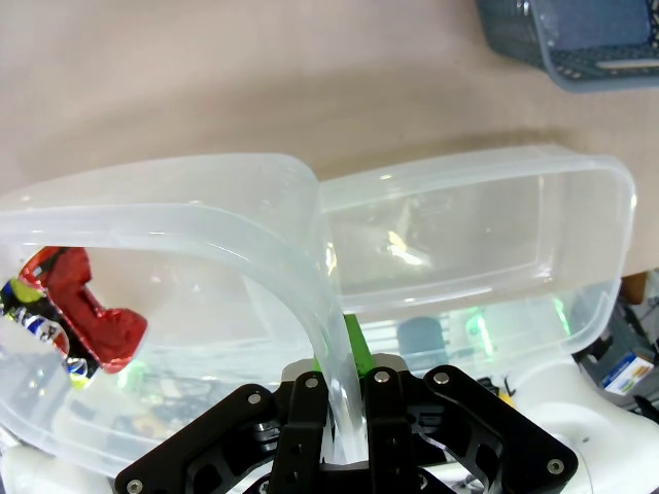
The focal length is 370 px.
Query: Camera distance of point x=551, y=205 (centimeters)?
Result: 34.1
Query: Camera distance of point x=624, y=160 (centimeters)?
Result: 30.4
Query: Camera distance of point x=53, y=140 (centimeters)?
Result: 32.0
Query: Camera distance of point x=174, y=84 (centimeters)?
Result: 29.4
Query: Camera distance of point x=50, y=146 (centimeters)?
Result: 32.4
